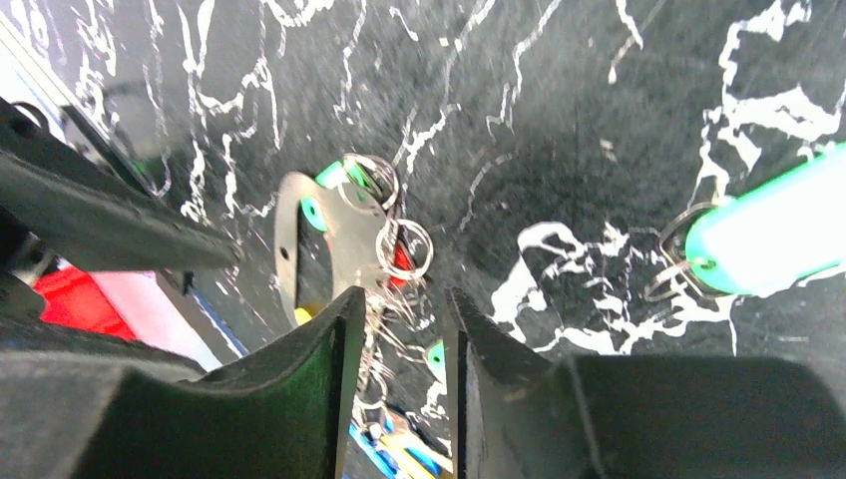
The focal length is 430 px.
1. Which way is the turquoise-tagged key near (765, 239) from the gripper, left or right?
right
